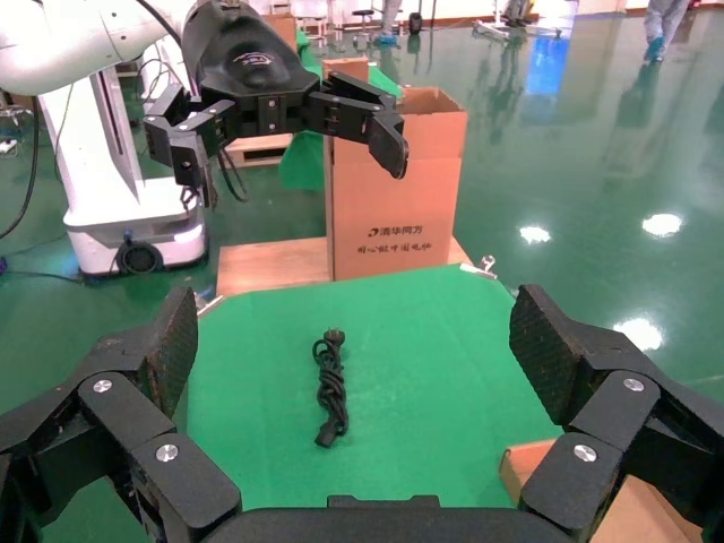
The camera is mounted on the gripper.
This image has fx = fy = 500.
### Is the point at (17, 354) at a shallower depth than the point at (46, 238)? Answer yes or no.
yes

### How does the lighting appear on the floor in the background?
Bright overhead lights are reflected as white spots on the glossy floor.

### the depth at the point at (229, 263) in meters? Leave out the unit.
2.05

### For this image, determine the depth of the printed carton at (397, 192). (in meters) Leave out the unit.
1.47

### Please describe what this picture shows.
A bundled black power cable lies on a green surface between black gripper jaws, with a cardboard box, a white robot arm with a black gripper, and a glossy green floor beyond.

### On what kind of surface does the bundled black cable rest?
A flat green surface

